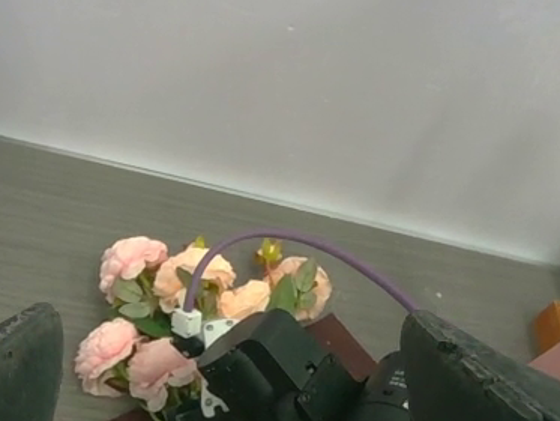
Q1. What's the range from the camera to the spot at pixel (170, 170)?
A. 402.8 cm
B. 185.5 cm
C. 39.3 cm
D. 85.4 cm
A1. D

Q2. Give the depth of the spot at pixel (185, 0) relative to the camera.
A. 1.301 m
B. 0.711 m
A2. B

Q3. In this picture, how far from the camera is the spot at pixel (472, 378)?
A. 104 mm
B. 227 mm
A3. A

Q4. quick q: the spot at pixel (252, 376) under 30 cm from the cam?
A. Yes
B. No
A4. B

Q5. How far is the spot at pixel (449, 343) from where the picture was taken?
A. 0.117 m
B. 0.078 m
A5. A

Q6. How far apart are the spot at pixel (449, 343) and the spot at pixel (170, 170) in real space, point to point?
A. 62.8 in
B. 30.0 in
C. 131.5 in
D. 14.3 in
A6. B

